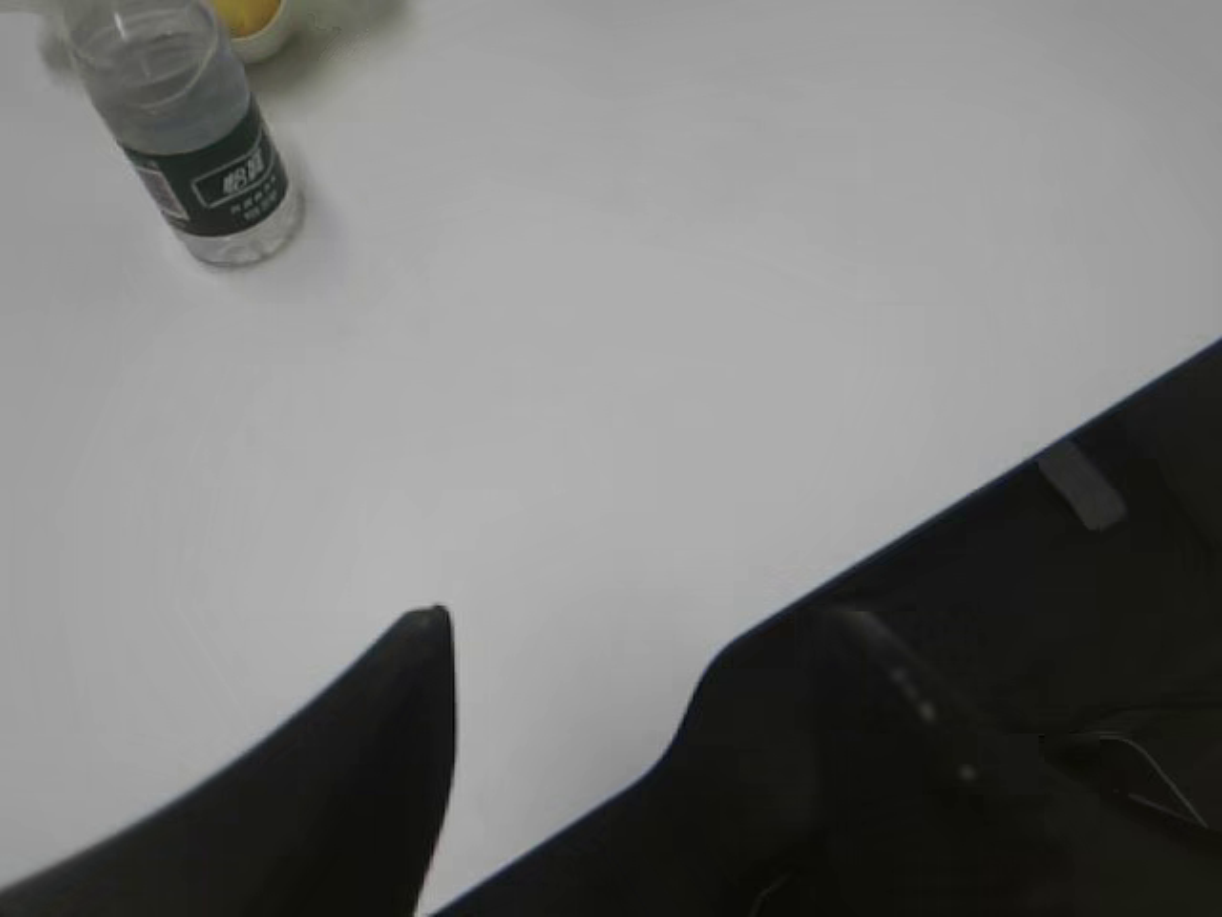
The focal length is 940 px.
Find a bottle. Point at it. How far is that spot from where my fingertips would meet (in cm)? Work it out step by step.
Where the fingertips would meet: at (632, 701), depth ≈ 12.0 cm
Bottle: at (163, 75), depth ≈ 35.9 cm
Ahead = object depth - fingertip depth = 35.9 - 12.0 = 23.9 cm
Right of the fingertips ≈ -17.2 cm
Down from the fingertips ≈ -16.8 cm
Distance = √(ahead² + right² + down²) = √(23.9² + (-17.2)² + (-16.8)²) = 33.9 cm
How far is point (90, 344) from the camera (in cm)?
42.8
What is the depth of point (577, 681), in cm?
35.8
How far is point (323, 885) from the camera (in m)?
0.074
